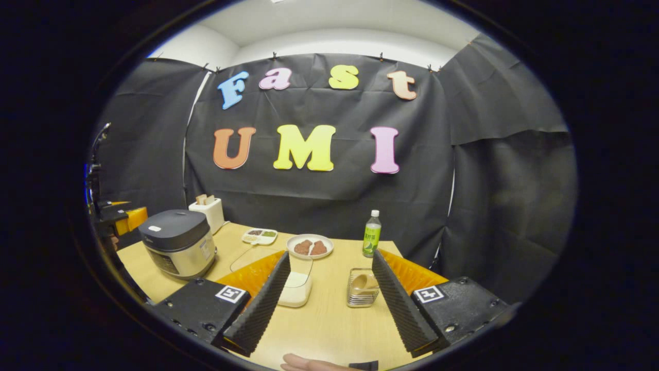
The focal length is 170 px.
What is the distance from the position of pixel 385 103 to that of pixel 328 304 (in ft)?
3.91

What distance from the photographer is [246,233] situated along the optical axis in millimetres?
741

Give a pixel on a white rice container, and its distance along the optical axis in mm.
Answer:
(296,289), 374 mm

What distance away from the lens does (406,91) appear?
0.88 metres

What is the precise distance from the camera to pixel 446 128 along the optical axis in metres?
0.85

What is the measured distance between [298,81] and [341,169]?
73.9cm

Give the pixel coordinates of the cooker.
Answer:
(178, 241)

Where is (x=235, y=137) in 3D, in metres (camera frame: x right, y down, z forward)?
(-0.595, -0.370, 0.893)

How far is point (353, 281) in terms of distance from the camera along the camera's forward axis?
0.37 m

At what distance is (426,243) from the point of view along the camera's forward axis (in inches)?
36.99

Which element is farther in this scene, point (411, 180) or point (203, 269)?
point (411, 180)

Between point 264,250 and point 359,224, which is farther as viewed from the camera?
point 359,224

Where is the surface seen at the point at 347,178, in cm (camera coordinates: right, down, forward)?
(10.9, -7.3, 96.2)

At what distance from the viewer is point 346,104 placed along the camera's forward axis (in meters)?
0.92

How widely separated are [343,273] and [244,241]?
0.47m

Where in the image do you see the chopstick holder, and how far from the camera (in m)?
(362, 288), 0.346 m

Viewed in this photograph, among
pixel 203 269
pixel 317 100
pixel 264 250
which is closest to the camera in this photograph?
pixel 203 269

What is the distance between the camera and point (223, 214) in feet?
3.02

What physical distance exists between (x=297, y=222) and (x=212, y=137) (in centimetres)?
87.2

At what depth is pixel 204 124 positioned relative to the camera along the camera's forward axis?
849 mm
